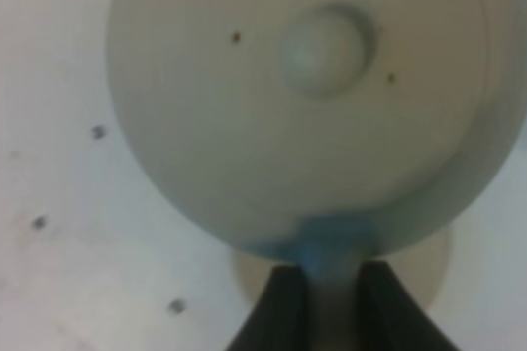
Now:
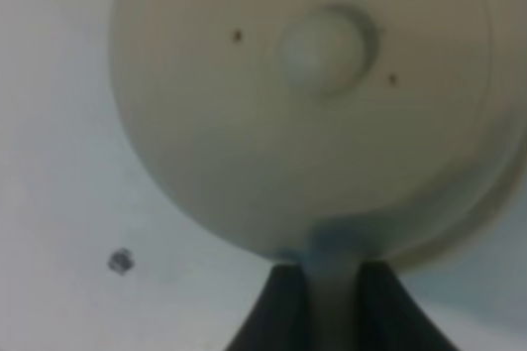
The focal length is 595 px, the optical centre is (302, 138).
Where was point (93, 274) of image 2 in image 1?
[152, 316]
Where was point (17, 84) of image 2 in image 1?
[124, 190]
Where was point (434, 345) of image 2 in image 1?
on the gripper
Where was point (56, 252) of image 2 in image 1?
[131, 299]
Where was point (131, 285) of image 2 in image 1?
[174, 327]
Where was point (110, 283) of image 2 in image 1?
[162, 323]
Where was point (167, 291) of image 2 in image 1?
[196, 334]
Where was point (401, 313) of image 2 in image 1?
on the gripper
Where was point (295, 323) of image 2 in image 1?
on the gripper
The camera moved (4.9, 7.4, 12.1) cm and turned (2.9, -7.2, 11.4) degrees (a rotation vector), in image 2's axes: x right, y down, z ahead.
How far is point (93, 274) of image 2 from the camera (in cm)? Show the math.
In image 1: (152, 316)
Lens distortion: small
Without the rotation = (152, 316) rotated by (-2.9, 7.2, -11.4) degrees = (268, 364)
Shift in x = 268 - 93 = 175 px
Pixels from centre = 268 - 302 = -34 px
Depth = (focal length * move right - pixels from centre * move ahead) / shift = (595 * 4.9 - (-34) * 12.1) / 175 = (2915.5 - (-411.4)) / 175 = 3326.9 / 175 = 19.0 cm
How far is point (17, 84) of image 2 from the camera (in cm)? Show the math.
In image 1: (124, 190)
Lens distortion: small
Without the rotation = (124, 190) rotated by (-2.9, 7.2, -11.4) degrees = (218, 245)
Shift in x = 218 - 17 = 201 px
Pixels from centre = 218 - 302 = -84 px
Depth = (focal length * move right - pixels from centre * move ahead) / shift = (595 * 4.9 - (-84) * 12.1) / 201 = (2915.5 - (-1016.4)) / 201 = 3931.9 / 201 = 19.6 cm
